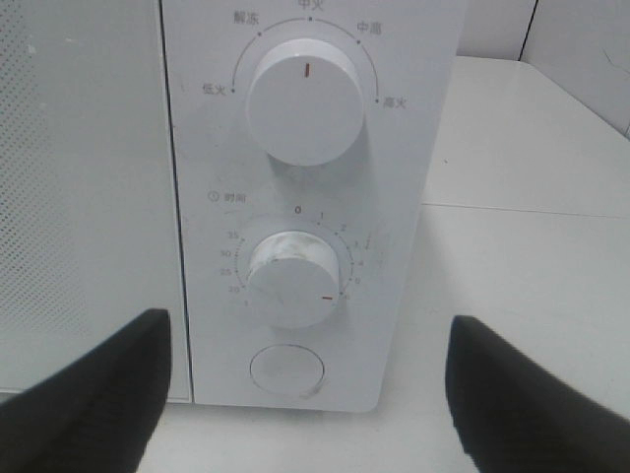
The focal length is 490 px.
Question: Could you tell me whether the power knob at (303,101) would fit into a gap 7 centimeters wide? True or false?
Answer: True.

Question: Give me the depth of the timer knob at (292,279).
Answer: Seen from the camera, the timer knob at (292,279) lies at a depth of 18.4 centimeters.

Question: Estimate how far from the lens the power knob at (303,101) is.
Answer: From the viewpoint of this photo, the power knob at (303,101) is 14.9 centimeters away.

